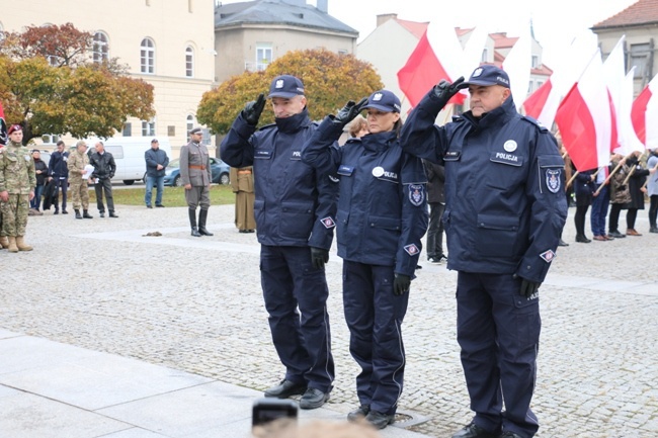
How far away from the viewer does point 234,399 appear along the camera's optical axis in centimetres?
600

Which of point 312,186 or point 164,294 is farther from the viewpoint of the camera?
point 164,294

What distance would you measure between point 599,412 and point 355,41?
74.4m

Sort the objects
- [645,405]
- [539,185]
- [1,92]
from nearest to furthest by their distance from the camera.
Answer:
[539,185], [645,405], [1,92]

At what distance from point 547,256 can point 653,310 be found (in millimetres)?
5516

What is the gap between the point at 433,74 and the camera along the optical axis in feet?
52.3

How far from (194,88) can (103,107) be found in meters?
27.4

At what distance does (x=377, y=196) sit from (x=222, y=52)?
69.8 metres

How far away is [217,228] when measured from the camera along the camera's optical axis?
63.5 ft

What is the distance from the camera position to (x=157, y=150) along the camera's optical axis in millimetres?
25281

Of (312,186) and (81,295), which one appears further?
(81,295)

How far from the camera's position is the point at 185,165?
57.4ft

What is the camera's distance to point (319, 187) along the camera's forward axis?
5.92m

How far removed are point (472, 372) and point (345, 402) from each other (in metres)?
1.15

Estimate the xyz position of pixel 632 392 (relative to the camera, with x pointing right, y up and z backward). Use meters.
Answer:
(2.07, -1.19, -6.17)

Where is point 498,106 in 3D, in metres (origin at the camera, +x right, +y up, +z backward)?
(0.94, 0.62, -5.02)

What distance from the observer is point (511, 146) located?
4.93 meters

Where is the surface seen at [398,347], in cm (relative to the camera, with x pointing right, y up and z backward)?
(42, -78, -550)

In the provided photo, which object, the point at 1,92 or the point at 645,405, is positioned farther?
the point at 1,92

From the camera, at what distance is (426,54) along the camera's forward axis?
52.3 feet

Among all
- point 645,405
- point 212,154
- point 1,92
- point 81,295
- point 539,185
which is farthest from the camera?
point 212,154

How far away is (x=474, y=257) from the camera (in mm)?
5008

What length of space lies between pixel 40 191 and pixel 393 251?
20.5m
